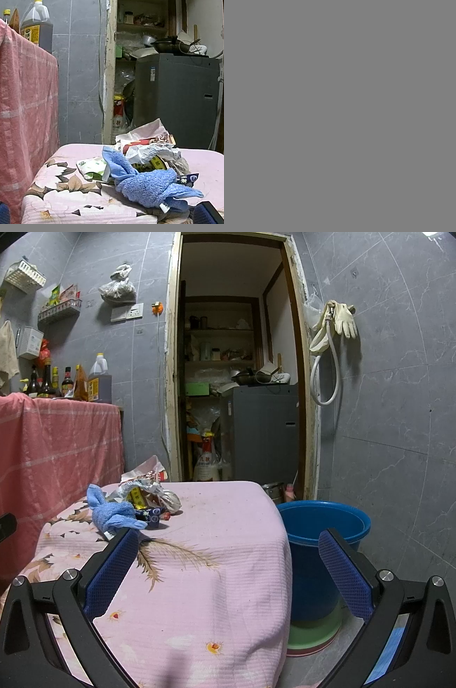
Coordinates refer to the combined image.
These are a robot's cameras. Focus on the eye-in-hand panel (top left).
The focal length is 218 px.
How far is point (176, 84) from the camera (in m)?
1.314
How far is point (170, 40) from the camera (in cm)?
140.5
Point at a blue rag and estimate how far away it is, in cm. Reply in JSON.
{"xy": [147, 184], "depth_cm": 26.6}
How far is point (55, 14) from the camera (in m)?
0.821
